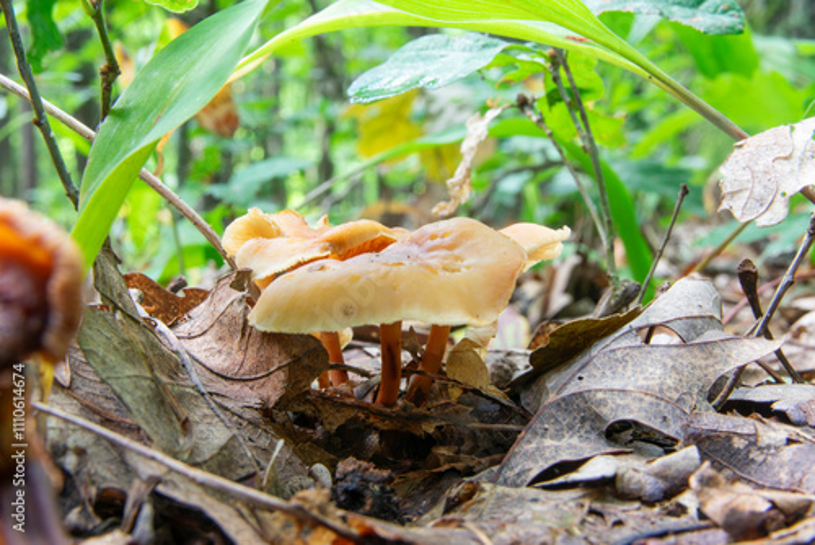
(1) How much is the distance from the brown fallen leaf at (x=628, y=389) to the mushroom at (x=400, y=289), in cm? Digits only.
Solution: 4.7
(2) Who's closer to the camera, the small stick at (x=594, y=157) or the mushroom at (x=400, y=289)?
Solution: mushroom
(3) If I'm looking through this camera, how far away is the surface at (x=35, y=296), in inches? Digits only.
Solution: 3.3
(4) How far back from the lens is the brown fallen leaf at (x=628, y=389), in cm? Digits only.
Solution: 13.2
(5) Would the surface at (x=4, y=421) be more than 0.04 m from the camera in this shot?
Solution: yes
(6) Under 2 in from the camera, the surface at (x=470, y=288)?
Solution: no
